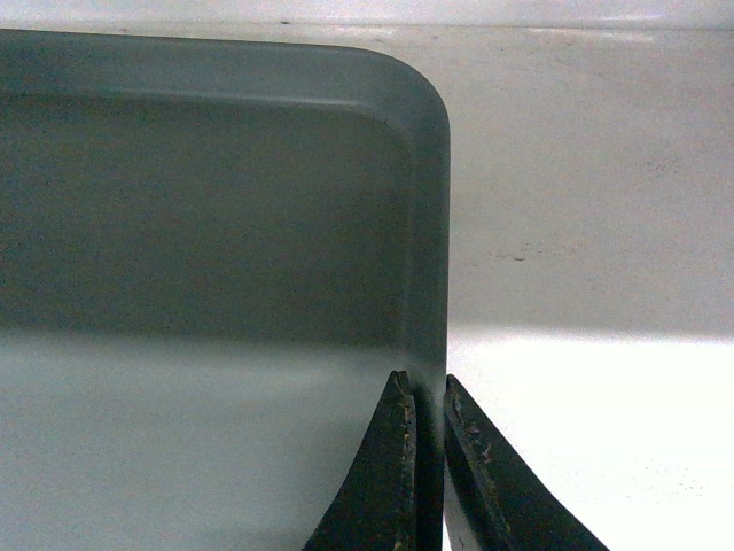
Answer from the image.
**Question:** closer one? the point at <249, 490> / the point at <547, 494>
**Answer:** The point at <547, 494>

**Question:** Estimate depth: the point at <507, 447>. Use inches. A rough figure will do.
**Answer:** Approximately 3 in

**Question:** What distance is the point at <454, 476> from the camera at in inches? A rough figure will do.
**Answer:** Approximately 3 in

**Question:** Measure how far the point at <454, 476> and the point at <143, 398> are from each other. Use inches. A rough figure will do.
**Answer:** Approximately 3 in

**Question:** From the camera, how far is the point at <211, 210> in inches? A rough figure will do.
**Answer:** Approximately 6 in

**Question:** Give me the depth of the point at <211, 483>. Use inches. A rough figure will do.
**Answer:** Approximately 4 in

